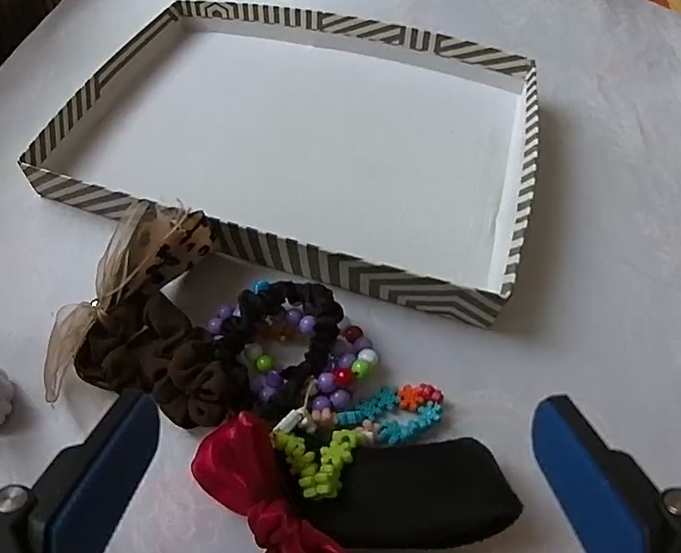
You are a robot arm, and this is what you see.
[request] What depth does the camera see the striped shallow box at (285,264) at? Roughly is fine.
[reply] 0.27 m.
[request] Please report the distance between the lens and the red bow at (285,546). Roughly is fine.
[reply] 0.16 m.
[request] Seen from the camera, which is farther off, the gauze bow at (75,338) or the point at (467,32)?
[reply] The point at (467,32).
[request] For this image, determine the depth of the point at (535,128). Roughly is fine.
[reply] 0.30 m.
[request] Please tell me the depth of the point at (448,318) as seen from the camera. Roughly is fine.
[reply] 0.26 m.
